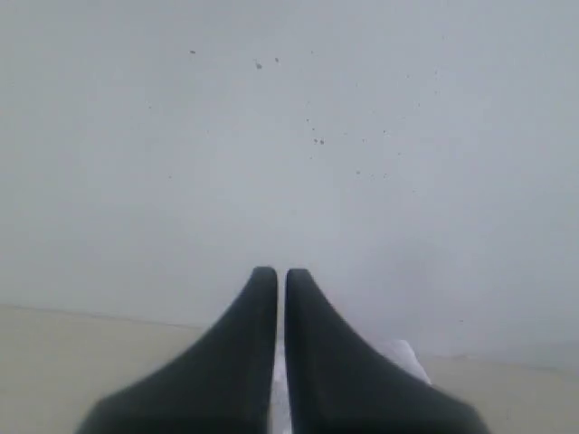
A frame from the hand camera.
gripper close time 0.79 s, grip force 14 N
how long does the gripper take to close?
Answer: 0.79 s
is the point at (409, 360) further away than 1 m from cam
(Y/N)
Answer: N
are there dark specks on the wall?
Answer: Yes, there are a few small dark specks on the wall.
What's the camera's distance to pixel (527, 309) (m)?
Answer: about 0.726 m
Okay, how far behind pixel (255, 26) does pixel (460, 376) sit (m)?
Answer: about 0.127 m
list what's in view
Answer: pale wall, beige surface, white item, dark gripper fingers
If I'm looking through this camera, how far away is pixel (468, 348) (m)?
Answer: about 0.748 m
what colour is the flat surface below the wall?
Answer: beige
